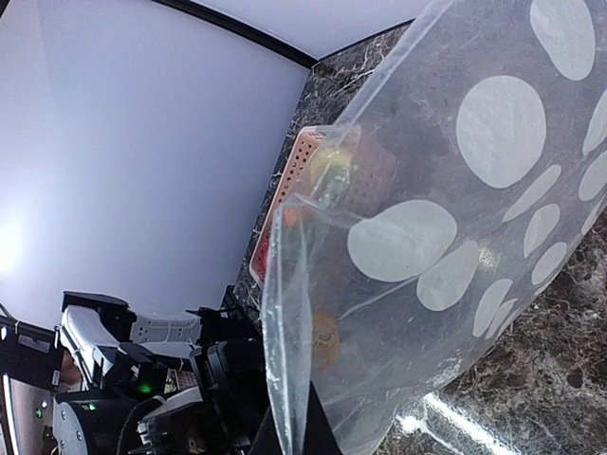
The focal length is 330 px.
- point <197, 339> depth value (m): 0.65
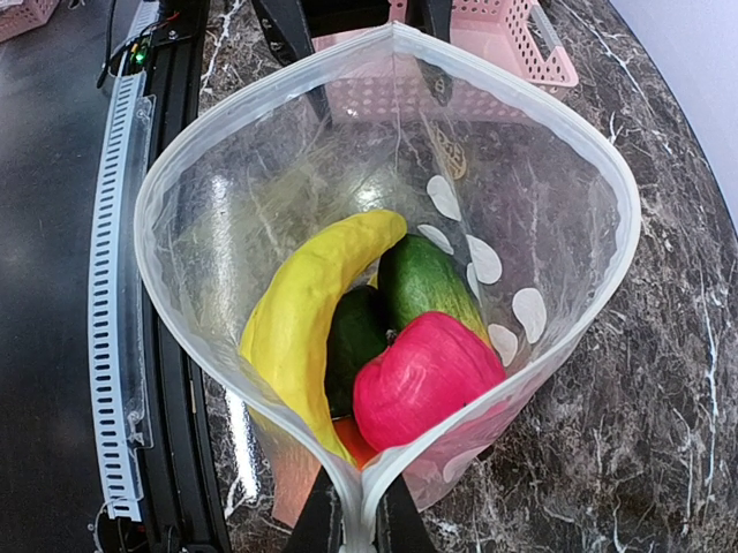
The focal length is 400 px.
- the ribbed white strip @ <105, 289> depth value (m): 0.35
